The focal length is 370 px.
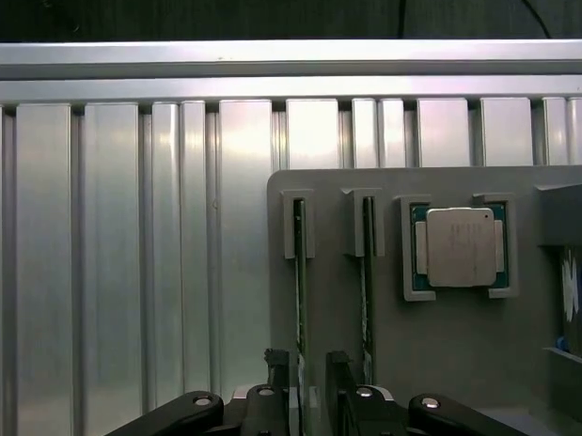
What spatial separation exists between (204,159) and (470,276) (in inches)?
6.50

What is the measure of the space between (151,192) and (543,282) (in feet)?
0.781

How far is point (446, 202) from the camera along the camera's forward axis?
21.5 centimetres

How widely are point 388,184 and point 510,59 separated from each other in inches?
4.49

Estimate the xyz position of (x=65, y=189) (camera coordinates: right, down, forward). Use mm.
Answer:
(-133, -17, 217)

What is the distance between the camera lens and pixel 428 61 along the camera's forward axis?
0.229 meters

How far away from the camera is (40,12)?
1.065 m

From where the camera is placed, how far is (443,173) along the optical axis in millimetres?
218

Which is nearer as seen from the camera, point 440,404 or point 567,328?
point 440,404

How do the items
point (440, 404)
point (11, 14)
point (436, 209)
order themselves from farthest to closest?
point (11, 14), point (436, 209), point (440, 404)

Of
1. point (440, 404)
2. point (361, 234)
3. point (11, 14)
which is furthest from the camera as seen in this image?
point (11, 14)

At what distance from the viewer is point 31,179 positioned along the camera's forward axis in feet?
0.710

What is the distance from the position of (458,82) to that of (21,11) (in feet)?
4.317

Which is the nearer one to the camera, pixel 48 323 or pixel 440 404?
pixel 440 404

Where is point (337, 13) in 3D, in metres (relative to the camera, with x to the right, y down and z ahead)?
(0.138, -0.613, 1.113)

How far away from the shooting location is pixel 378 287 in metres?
0.210

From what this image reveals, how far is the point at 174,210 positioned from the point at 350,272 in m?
0.109

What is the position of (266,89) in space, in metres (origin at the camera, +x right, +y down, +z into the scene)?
(-0.015, -0.077, 0.225)

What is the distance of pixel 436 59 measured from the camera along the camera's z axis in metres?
0.229

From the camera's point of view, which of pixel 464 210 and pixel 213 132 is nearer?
pixel 464 210

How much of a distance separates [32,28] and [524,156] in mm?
1318

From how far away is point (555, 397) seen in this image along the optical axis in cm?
20.9

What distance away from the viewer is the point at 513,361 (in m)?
0.212
